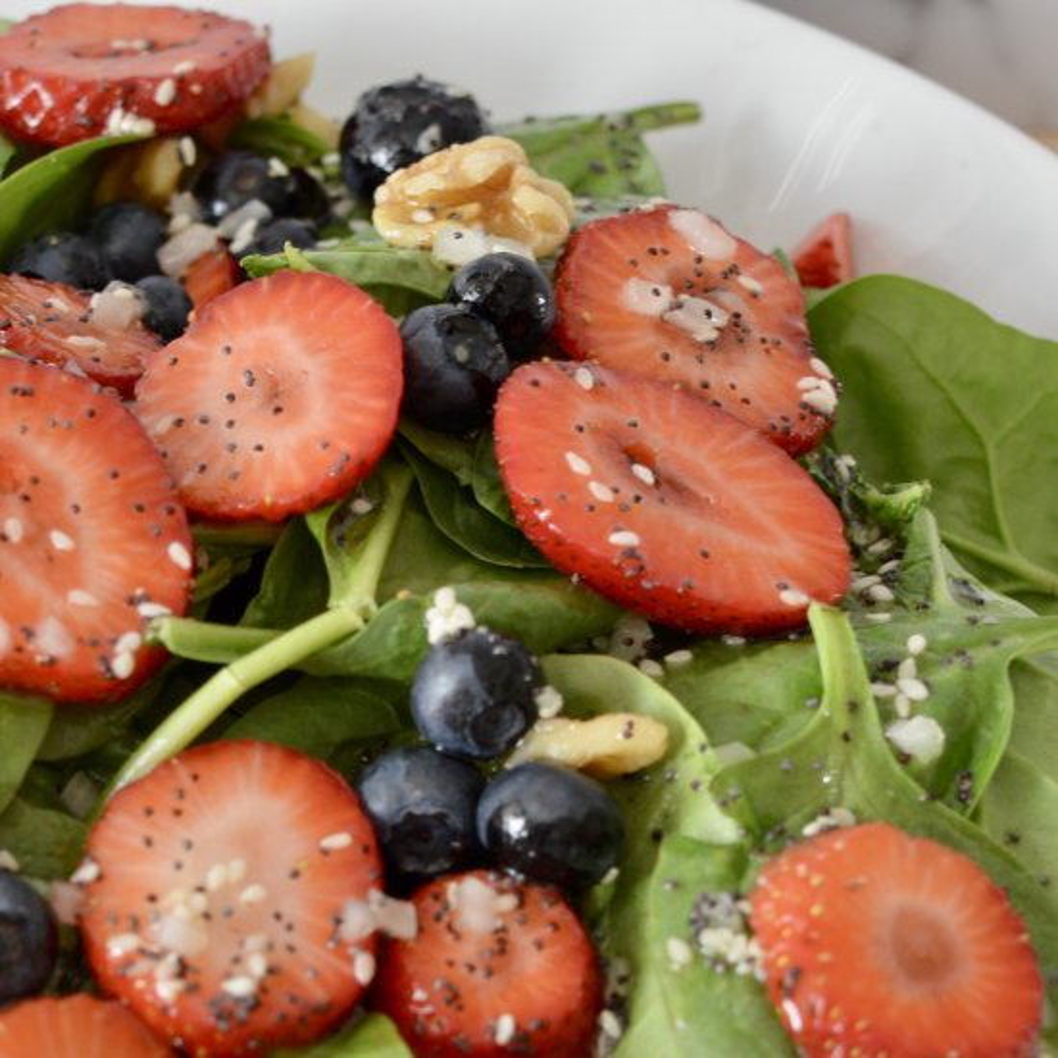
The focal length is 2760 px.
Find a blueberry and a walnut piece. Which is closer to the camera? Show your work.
Blueberry: pixel (551, 824), depth ≈ 26.3 cm
Walnut piece: pixel (474, 199), depth ≈ 31.9 cm
Comparison: 26.3 < 31.9
Closer to the camera: blueberry
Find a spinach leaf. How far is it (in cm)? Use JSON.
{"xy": [601, 149], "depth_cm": 36.6}
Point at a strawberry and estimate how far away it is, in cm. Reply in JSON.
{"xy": [664, 503], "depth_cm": 28.5}
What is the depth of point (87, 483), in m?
0.278
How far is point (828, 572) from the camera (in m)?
0.287
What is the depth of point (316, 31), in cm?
39.6
